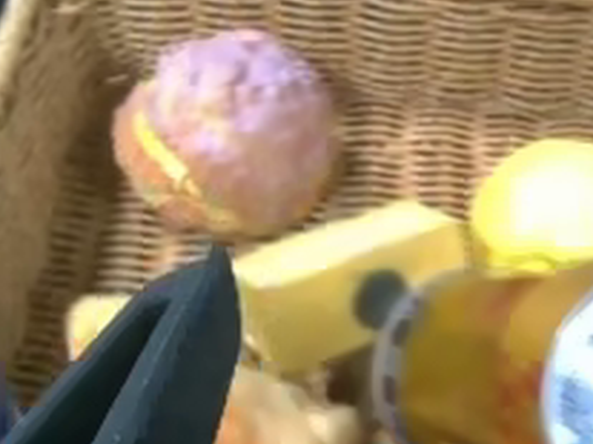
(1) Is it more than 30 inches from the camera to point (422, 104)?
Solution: no
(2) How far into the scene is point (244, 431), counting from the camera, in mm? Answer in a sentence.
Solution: Along the camera's viewing axis, point (244, 431) is 258 millimeters out.
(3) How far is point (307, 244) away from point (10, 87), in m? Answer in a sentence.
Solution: The segment joining point (307, 244) and point (10, 87) has a length of 0.127 meters.
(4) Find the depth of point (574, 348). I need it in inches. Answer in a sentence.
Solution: Seen from the camera, point (574, 348) lies at a depth of 7.2 inches.
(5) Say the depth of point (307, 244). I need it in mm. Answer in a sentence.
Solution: Point (307, 244) has a depth from the camera of 281 millimeters.
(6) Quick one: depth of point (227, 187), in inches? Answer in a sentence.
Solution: The camera is separated from point (227, 187) by 13.8 inches.
